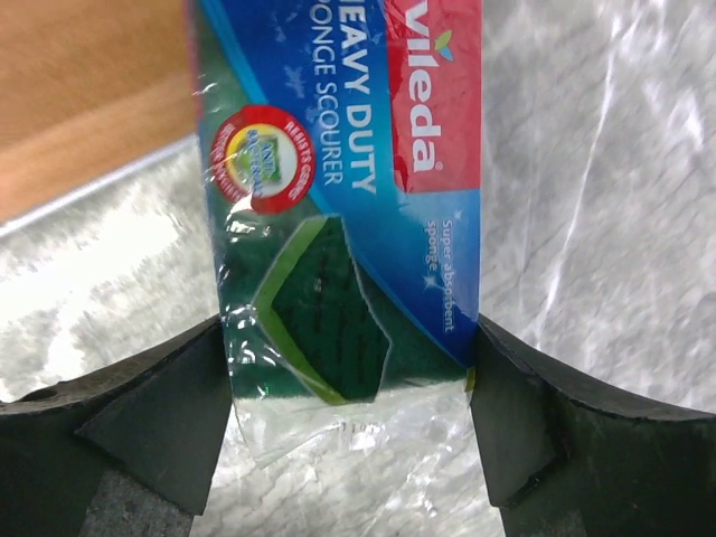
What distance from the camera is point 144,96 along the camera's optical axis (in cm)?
15.7

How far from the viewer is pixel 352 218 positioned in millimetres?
113

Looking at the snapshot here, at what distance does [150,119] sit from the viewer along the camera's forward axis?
0.522 feet

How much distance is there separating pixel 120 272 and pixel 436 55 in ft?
0.482

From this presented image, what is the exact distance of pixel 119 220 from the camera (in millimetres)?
174

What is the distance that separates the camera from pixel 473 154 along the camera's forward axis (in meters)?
0.118

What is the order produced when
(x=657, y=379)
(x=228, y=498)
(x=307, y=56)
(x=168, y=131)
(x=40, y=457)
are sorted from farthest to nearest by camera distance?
(x=657, y=379)
(x=228, y=498)
(x=168, y=131)
(x=307, y=56)
(x=40, y=457)

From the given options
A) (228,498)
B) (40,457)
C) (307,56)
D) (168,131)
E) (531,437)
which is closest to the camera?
(40,457)

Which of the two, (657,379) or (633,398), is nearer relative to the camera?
(633,398)

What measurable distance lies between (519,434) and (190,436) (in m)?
0.076

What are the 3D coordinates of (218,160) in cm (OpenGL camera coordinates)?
(-3.6, 2.5, -10.5)

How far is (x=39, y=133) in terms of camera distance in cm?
15.3

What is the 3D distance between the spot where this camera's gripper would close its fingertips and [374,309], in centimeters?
3.3

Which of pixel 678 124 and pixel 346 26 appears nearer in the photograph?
pixel 346 26

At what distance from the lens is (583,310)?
0.223 metres

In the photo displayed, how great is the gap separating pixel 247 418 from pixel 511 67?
17.8cm

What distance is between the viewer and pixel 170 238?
0.587ft

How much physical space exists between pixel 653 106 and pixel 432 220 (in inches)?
6.54

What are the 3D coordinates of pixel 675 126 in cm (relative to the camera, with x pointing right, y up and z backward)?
(15.2, 6.9, -21.5)

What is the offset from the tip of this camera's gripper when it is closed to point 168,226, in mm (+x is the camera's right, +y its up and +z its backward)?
(-75, 35, -29)

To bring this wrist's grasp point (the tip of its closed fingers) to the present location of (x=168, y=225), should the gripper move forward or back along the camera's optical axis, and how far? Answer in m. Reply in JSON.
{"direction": "forward", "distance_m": 0.029}

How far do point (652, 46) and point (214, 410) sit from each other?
0.243m

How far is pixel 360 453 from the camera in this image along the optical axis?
0.214 metres

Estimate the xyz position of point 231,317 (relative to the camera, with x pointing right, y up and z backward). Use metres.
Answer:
(-0.035, -0.013, -0.112)

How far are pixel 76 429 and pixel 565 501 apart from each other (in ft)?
0.257

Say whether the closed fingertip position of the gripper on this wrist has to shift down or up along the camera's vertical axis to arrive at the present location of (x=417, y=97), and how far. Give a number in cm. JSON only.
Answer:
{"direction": "up", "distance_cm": 6.2}
